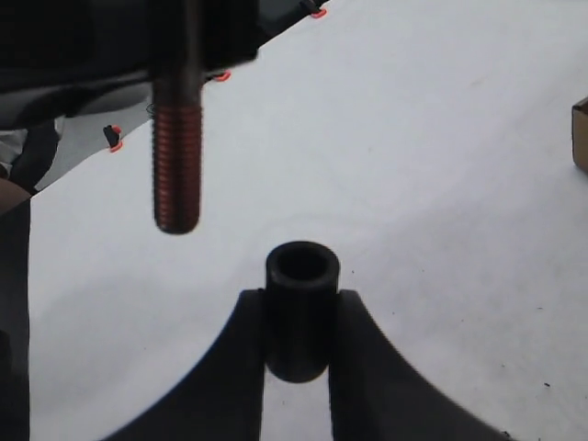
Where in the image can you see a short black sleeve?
(301,277)

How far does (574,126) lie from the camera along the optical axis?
28.0 centimetres

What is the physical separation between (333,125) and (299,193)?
88 millimetres

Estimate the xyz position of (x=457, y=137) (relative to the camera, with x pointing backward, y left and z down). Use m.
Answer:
(-0.361, -0.131, -0.051)

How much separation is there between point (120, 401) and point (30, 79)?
30.9 cm

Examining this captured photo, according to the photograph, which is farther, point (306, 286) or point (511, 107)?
point (511, 107)

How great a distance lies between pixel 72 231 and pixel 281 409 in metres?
0.347

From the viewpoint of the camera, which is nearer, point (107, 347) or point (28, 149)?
point (107, 347)

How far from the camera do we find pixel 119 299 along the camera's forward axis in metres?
0.398

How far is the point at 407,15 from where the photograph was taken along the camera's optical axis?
51.5 centimetres

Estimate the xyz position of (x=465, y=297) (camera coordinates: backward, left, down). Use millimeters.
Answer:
(-273, -103, 58)

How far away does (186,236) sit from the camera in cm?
41.8

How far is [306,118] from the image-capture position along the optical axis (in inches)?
18.31

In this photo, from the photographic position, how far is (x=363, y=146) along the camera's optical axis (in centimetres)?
40.1

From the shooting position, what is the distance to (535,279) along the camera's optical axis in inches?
10.33

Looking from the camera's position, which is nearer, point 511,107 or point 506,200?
point 506,200

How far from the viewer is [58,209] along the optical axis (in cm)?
55.2

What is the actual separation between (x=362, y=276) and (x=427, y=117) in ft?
0.535
